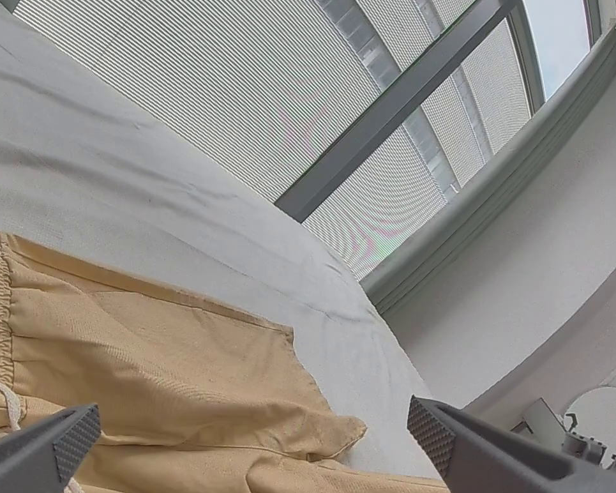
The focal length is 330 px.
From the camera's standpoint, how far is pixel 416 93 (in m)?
1.393

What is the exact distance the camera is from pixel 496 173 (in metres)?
1.835

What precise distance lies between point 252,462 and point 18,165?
402 millimetres

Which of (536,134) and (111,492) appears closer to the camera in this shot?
(111,492)

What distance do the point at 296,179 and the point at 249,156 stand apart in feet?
0.910

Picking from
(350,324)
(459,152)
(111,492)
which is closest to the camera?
(111,492)

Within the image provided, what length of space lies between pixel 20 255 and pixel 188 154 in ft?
2.501

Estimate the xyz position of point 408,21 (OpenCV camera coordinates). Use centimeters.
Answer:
(48.0, -98.7, 130.0)

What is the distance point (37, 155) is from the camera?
0.327 m

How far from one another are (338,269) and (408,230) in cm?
72.2

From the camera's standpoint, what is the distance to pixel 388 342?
1.202m

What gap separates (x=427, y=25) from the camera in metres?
1.354

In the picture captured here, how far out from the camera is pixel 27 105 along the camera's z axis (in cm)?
37.8

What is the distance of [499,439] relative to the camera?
6.5cm

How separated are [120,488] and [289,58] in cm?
136.0

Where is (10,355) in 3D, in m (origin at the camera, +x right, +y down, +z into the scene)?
(-0.178, 0.069, 0.146)

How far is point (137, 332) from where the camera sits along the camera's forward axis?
285 mm

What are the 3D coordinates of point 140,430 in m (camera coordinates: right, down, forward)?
(-0.109, 0.128, 0.190)

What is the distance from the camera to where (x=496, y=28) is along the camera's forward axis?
4.687 feet

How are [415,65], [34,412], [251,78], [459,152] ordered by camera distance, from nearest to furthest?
[34,412] → [251,78] → [415,65] → [459,152]

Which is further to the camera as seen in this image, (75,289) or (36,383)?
(75,289)

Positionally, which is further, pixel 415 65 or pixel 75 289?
pixel 415 65

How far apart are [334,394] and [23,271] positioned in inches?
19.54
